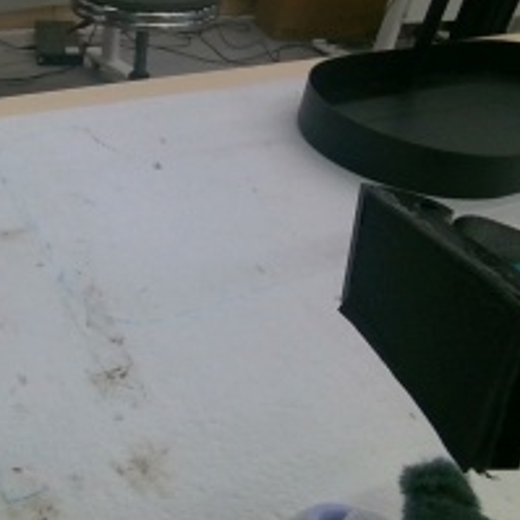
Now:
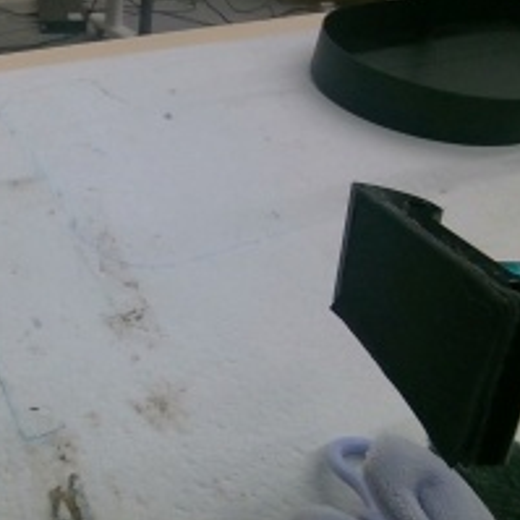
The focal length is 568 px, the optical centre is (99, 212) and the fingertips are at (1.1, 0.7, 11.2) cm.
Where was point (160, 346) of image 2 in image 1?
[144, 405]
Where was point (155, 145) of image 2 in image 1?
[144, 195]
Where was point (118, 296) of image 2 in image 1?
[104, 352]
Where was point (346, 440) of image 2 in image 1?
[325, 506]
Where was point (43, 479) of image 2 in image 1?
out of view
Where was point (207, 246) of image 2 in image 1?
[193, 302]
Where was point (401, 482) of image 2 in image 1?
out of view
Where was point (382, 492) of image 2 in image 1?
out of view
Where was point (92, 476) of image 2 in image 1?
out of view
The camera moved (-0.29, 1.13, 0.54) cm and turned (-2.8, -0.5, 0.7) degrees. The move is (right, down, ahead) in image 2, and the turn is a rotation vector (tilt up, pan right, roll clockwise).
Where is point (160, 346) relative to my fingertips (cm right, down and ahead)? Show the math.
In image 1: (144, 405)
Lens distortion: small
Without the rotation = (144, 405) rotated by (2.8, 0.5, -0.7) degrees = (150, 374)
Shift in y = 374 - 346 = 28 px
Pixels from centre = 374 - 212 = 162 px
Depth = (focal length * move down - pixels from centre * move ahead) / shift = (568 * 1.13 - 162 * 0.54) / 28 = (641.84 - 87.48) / 28 = 554.36 / 28 = 19.8 cm
Right of the camera = (x - centre x) * depth / focal length = (160 - 99) * 19.8 / 568 = 2.1 cm
Down from the camera = (y - centre y) * depth / focal length = (346 - 212) * 19.8 / 568 = 4.7 cm
Offset = (right, down, depth) - fingertips = (2.1, 4.7, 19.8) - (1.1, 0.7, 11.2) = (1.0, 4.0, 8.6) cm
If I closed now, would that point be between the fingertips? no
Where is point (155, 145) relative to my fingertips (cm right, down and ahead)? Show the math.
In image 1: (144, 195)
Lens distortion: small
Without the rotation = (144, 195) rotated by (2.8, 0.5, -0.7) degrees = (149, 167)
Shift in y = 167 - 145 = 22 px
Pixels from centre = 167 - 212 = -45 px
Depth = (focal length * move down - pixels from centre * move ahead) / shift = (568 * 1.13 - (-45) * 0.54) / 22 = (641.84 - (-24.3)) / 22 = 666.14 / 22 = 30.3 cm
Right of the camera = (x - centre x) * depth / focal length = (155 - 99) * 30.3 / 568 = 3.0 cm
Down from the camera = (y - centre y) * depth / focal length = (145 - 212) * 30.3 / 568 = -3.6 cm
Offset = (right, down, depth) - fingertips = (3.0, -3.6, 30.3) - (1.1, 0.7, 11.2) = (1.9, -4.3, 19.1) cm
If I closed now, would that point be between the fingertips? no
